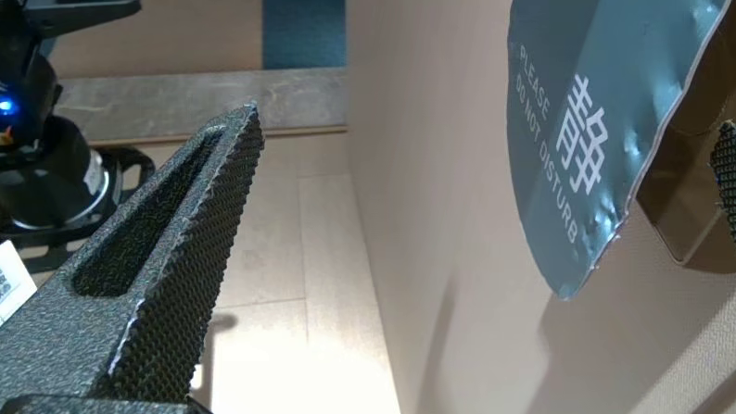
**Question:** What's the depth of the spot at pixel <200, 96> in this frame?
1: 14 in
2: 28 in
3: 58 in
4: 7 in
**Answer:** 3

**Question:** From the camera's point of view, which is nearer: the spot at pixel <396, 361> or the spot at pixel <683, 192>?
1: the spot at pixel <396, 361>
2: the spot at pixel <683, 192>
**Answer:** 2

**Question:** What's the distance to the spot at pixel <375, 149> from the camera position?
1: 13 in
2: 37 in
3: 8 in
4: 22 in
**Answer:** 2

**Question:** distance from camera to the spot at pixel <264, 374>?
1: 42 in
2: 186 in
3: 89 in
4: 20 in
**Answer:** 1

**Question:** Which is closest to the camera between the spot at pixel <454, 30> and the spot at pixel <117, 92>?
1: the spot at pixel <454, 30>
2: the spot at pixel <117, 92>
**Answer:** 1

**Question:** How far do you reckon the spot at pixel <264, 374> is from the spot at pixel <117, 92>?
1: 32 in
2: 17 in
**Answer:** 1

